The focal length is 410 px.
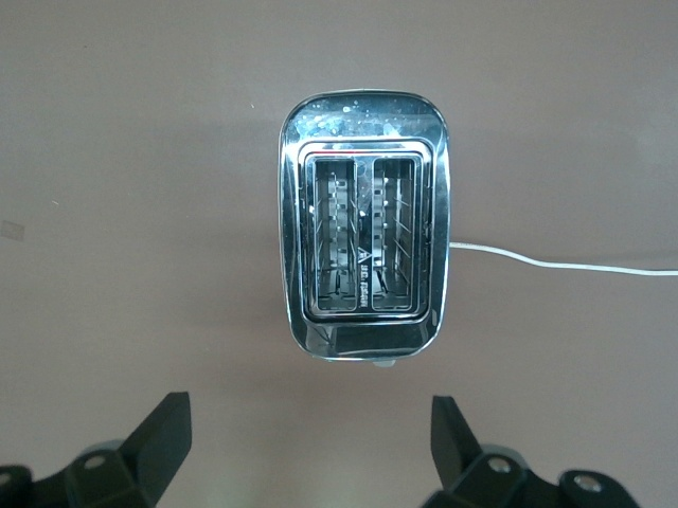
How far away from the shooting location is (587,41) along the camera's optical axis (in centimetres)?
50.8

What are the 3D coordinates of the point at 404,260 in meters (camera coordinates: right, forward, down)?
(0.060, 0.398, 0.005)

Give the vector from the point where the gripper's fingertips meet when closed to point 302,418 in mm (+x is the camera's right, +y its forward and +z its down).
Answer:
(-48, 444, 183)

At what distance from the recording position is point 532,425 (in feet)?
2.020

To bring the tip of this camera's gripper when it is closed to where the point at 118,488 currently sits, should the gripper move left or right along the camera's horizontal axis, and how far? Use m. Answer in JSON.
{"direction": "left", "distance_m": 0.043}

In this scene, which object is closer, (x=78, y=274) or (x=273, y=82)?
(x=273, y=82)

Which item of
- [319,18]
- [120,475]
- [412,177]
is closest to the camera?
[120,475]

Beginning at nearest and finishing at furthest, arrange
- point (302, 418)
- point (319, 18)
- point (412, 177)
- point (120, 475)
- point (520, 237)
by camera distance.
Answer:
point (120, 475) < point (412, 177) < point (319, 18) < point (520, 237) < point (302, 418)

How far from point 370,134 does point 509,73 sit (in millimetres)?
281

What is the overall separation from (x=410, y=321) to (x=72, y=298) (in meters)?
0.474

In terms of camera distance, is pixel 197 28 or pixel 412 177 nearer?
pixel 412 177

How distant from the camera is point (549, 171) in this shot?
1.773ft

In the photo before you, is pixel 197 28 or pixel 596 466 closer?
pixel 197 28

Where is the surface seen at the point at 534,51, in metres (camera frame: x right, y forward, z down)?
(0.242, 0.510, -0.257)

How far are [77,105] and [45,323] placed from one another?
0.304 metres

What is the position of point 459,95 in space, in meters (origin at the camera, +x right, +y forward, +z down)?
(0.150, 0.520, -0.204)

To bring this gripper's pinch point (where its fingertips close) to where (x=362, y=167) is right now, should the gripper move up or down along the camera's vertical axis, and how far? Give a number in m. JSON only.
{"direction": "up", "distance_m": 0.137}

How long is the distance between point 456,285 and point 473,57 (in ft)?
0.971

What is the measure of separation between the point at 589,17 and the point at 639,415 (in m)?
0.567

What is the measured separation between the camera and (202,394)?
59.8 centimetres

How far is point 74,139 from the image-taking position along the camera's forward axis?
525 millimetres

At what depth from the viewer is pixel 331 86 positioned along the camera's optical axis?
0.516 metres

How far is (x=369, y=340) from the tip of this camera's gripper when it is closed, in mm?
231

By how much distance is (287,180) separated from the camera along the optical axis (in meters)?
0.363

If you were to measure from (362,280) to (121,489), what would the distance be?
0.967ft

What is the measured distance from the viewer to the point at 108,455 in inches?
4.45

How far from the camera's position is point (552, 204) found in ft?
1.801
